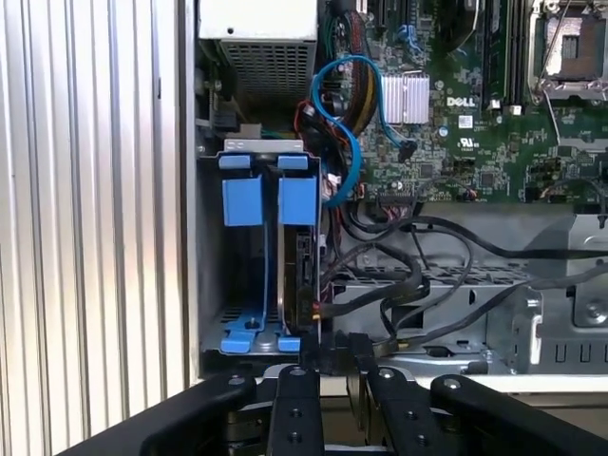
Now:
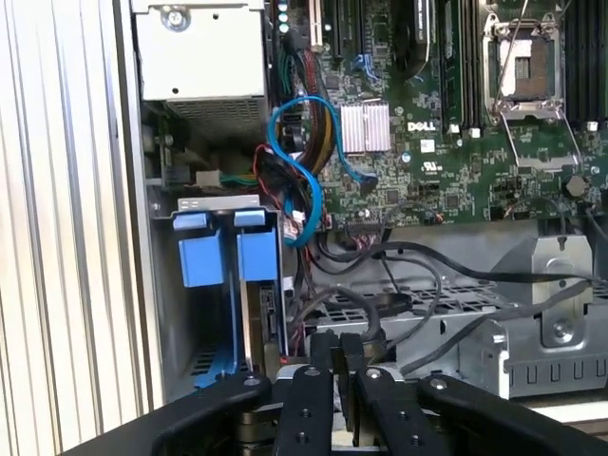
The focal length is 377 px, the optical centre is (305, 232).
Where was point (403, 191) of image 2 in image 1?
[437, 166]
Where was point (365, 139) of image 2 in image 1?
[403, 110]
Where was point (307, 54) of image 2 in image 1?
[354, 16]
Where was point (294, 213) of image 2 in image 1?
[330, 176]
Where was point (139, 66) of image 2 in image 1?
[197, 5]
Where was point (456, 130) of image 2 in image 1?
[497, 106]
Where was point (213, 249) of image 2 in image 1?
[255, 190]
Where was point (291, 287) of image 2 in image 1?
[323, 244]
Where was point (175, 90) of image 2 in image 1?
[230, 31]
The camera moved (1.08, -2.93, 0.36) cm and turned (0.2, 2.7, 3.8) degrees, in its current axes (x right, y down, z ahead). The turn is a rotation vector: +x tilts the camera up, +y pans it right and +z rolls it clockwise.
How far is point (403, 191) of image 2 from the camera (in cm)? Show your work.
In image 1: (437, 166)
Lens distortion: small
With the camera's turn undone = (437, 166) rotated by (-0.2, -2.7, -3.8) degrees = (413, 160)
Disparity in y = 160 - 191 = -31 px
Pixels from centre = 160 - 232 = -72 px
Depth = (focal length * move down - pixels from centre * move ahead) / disparity = (377 * (-2.93) - (-72) * 0.36) / (-31) = (-1104.61 - (-25.92)) / (-31) = -1078.69 / (-31) = 34.8 cm
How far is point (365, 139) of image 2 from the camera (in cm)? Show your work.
In image 1: (403, 110)
Lens distortion: small
With the camera's turn undone = (403, 110) rotated by (-0.2, -2.7, -3.8) degrees = (376, 107)
Disparity in y = 107 - 139 = -32 px
Pixels from centre = 107 - 232 = -125 px
Depth = (focal length * move down - pixels from centre * move ahead) / disparity = (377 * (-2.93) - (-125) * 0.36) / (-32) = (-1104.61 - (-45)) / (-32) = -1059.61 / (-32) = 33.1 cm
